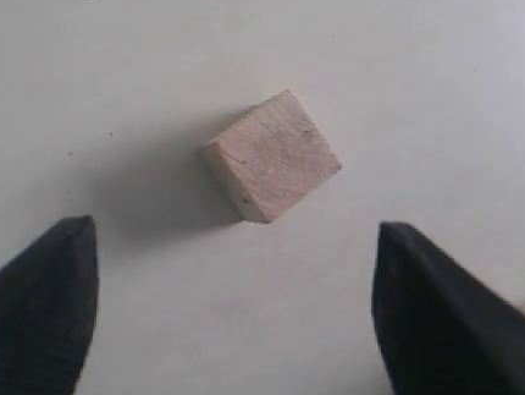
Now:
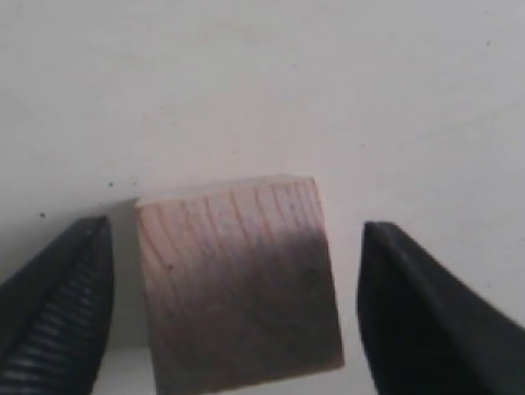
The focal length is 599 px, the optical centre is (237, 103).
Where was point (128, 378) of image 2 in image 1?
[131, 248]
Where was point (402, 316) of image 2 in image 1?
on the gripper
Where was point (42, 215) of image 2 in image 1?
[70, 155]
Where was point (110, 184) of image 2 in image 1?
[110, 134]
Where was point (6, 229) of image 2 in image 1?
[49, 165]
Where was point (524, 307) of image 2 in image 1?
[365, 192]
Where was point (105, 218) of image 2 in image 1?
on the gripper
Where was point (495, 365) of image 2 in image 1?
on the gripper
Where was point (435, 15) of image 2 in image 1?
[301, 21]
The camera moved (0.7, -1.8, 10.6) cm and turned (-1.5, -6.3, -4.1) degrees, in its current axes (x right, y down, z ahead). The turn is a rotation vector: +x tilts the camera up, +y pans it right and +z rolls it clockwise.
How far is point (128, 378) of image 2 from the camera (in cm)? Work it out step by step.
In image 1: (131, 248)
Lens distortion: small
Without the rotation = (131, 248) rotated by (1.5, 6.3, 4.1) degrees = (189, 224)
Disparity in y = 224 - 378 = -154 px
Pixels from centre = 224 - 103 = 121 px
Depth = (focal length × move down - pixels from centre × move ahead) / disparity = (599 × (-1.8) - 121 × 10.6) / (-154) = (-1078.2 - 1282.6) / (-154) = -2360.8 / (-154) = 15.3 cm
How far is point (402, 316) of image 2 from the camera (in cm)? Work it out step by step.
In image 1: it moves with the camera, so can't triangulate
Depth ≈ 9.5 cm
